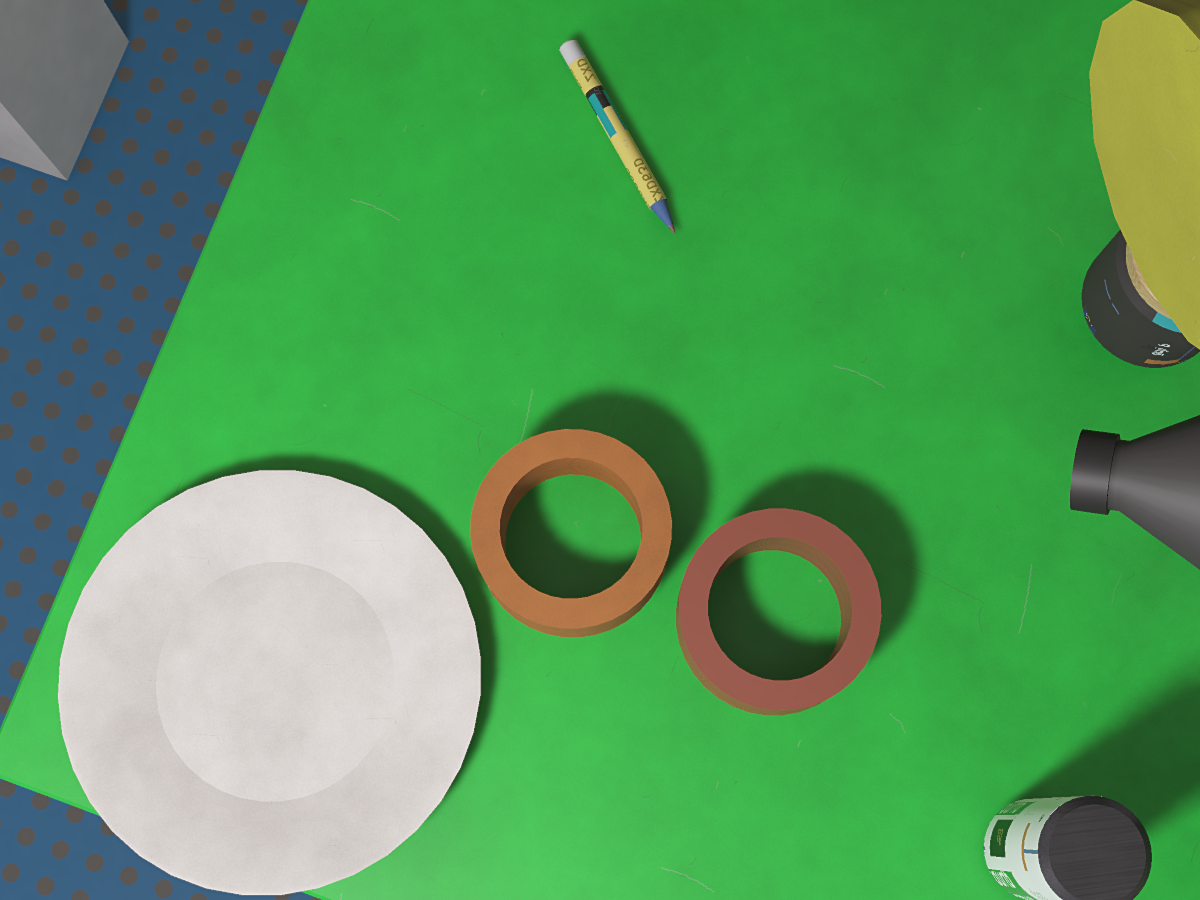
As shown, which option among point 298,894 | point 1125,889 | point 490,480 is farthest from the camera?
point 298,894

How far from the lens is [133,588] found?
0.981 m

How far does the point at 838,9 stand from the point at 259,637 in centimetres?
49.7

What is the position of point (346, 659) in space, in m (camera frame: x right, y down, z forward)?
(-0.139, 0.115, 0.982)

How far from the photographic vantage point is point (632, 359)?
1019 mm

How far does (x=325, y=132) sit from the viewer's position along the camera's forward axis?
1.048 meters

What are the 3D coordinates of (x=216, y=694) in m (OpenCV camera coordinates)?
(-0.210, 0.134, 0.979)

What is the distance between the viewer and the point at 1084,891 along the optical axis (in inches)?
32.58

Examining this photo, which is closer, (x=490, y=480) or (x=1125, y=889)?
(x=1125, y=889)

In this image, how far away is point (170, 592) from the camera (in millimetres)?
986

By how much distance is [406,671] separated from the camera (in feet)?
3.208

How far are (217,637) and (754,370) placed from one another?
335 millimetres

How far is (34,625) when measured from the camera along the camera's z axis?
1876 millimetres

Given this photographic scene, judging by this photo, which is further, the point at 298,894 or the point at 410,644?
the point at 298,894

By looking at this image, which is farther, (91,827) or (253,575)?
(91,827)

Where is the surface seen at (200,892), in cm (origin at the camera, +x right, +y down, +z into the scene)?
(-40.6, 45.0, 181.9)

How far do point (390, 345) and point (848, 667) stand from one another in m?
0.316

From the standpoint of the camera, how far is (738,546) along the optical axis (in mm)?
948

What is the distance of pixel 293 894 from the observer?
181.8 centimetres

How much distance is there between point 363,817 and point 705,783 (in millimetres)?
185

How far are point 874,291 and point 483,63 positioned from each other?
26.6 cm

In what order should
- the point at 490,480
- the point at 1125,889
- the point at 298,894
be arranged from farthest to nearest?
the point at 298,894, the point at 490,480, the point at 1125,889

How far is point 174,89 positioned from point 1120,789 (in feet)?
4.606
